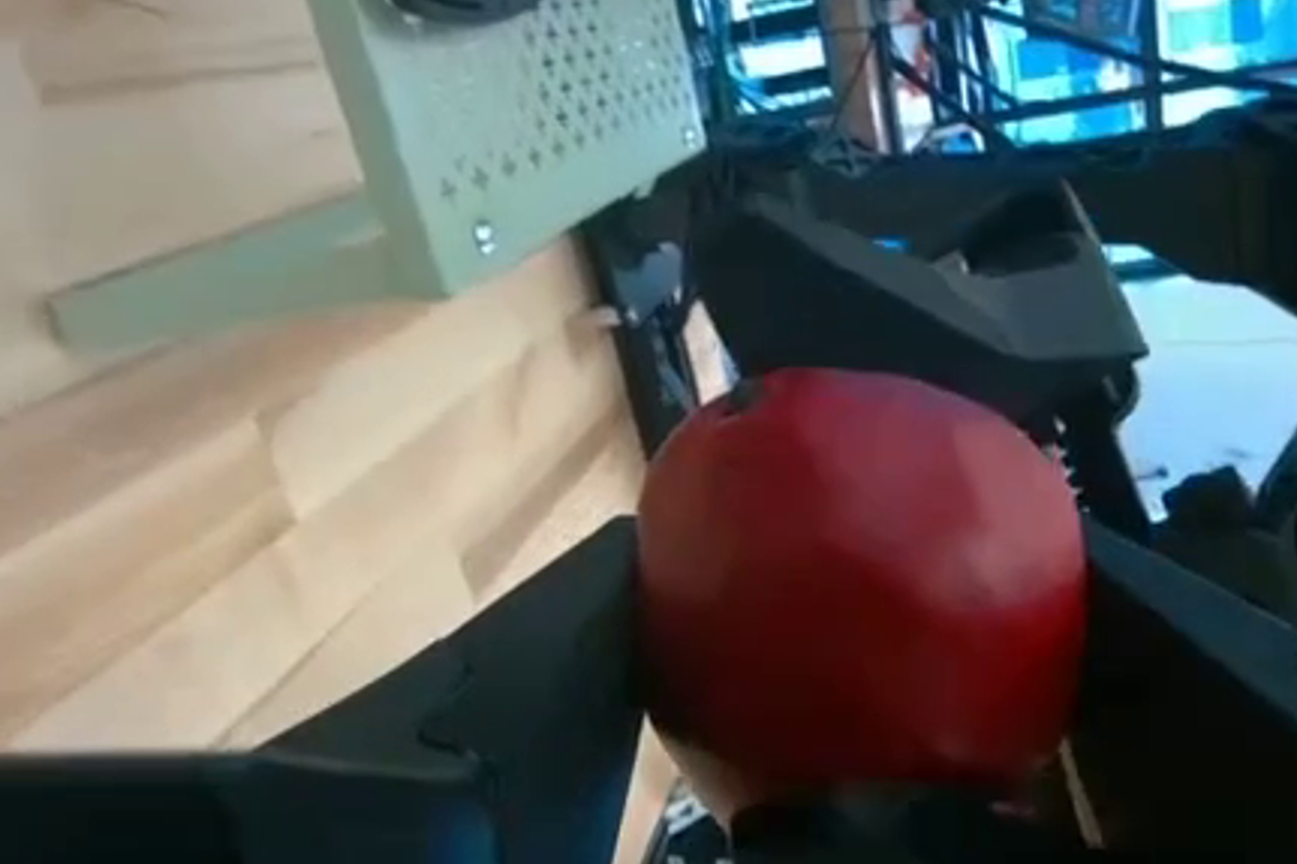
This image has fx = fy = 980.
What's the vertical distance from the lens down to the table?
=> 273 mm.
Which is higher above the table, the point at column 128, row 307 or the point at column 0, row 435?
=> The point at column 128, row 307.
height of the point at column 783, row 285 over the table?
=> 241 mm.
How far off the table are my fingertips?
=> 249 mm.
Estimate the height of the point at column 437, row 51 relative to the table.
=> 136 mm.
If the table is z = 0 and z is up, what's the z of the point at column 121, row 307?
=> 18 mm.
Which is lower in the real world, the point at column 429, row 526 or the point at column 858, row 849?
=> The point at column 429, row 526.
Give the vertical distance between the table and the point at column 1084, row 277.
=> 278 mm.
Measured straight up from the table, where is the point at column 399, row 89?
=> 135 mm.
